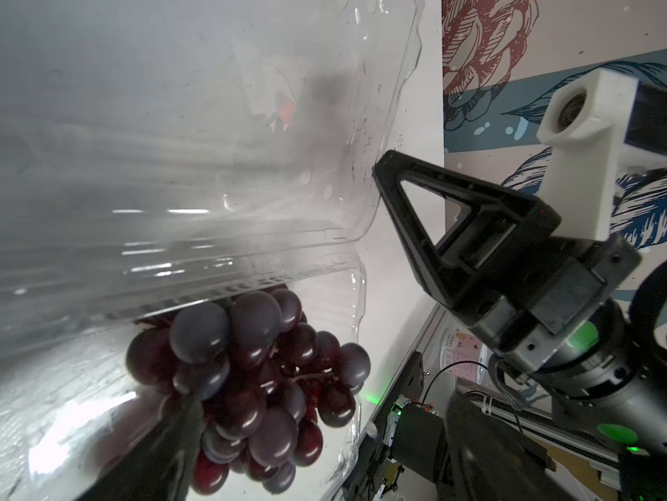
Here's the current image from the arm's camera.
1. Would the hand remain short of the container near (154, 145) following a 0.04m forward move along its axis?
yes
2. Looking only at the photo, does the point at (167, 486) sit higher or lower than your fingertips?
lower
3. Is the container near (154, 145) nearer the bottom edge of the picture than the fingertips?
no
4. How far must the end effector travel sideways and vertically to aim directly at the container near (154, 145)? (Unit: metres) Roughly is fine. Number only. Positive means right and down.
[-0.07, -0.07]
